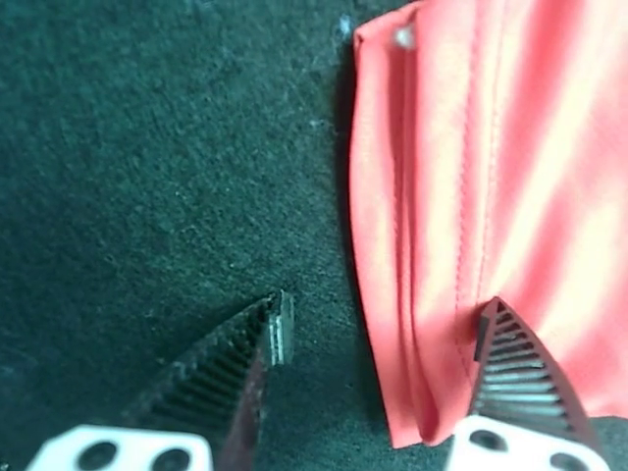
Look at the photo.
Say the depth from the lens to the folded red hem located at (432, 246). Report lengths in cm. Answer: 11.7 centimetres, roughly.
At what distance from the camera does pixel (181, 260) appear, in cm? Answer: Somewhere near 11.8 centimetres.
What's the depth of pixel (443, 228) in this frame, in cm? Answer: It's roughly 11.5 centimetres from the lens.
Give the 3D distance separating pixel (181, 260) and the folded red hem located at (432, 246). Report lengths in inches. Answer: Looks like 2.6 inches.
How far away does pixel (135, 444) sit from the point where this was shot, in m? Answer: The camera is 0.072 metres from pixel (135, 444).
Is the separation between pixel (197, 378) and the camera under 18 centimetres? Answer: yep
